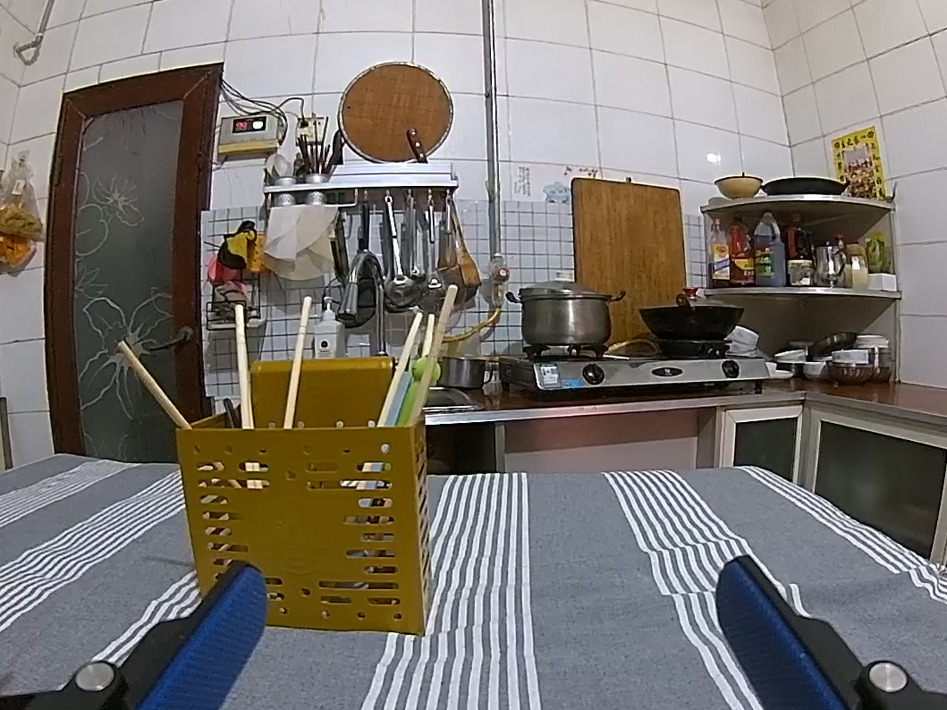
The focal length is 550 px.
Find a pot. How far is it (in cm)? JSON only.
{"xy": [558, 311], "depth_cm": 139.0}
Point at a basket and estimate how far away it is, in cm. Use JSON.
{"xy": [319, 505], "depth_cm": 30.4}
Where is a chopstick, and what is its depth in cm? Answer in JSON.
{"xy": [295, 392], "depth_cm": 35.8}
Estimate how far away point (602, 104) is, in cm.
173.7
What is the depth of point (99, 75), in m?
1.320
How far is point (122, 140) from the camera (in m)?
1.404
